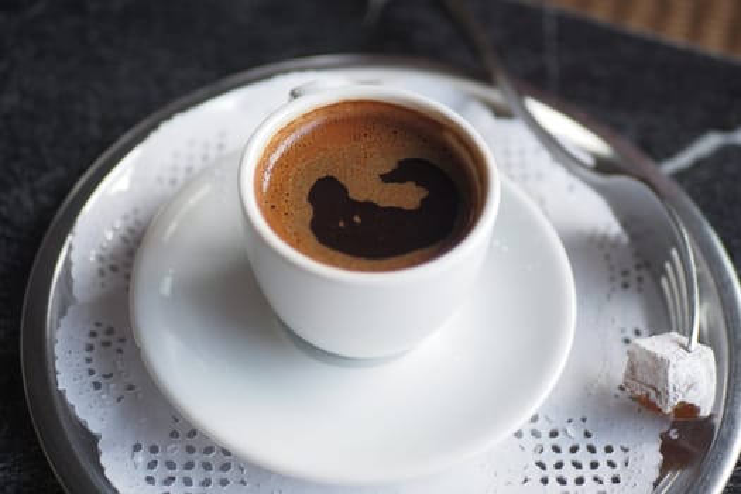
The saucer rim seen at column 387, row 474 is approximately 4.3 inches in width.
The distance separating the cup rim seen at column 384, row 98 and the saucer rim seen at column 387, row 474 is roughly 4.3 inches.
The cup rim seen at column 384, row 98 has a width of 2.7 inches.
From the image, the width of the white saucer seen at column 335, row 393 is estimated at 4.4 inches.
